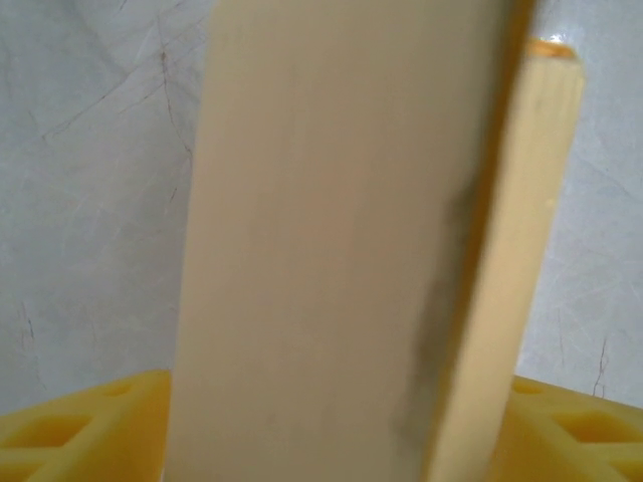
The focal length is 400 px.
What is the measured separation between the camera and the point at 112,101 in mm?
151

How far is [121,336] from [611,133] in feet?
0.686

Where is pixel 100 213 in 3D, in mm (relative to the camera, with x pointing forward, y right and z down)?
(158, -87, -12)

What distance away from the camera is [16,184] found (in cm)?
15.8

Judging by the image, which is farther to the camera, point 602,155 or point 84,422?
point 602,155

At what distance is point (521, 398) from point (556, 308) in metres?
0.100

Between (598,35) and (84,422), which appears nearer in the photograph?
(84,422)

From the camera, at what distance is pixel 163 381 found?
88 mm

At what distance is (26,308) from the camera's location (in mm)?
165

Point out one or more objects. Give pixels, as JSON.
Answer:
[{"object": "paper box", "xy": [342, 251]}]

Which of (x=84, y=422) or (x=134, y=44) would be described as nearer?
(x=84, y=422)

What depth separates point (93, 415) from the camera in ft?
0.226

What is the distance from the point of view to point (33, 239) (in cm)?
16.1

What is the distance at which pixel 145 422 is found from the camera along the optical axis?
3.17 inches

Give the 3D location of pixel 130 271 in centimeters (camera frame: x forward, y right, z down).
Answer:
(16.1, -7.6, 1.2)

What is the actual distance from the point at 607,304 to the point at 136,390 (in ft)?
0.557

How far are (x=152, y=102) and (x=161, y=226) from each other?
4.8 centimetres

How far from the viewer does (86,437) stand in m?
0.062
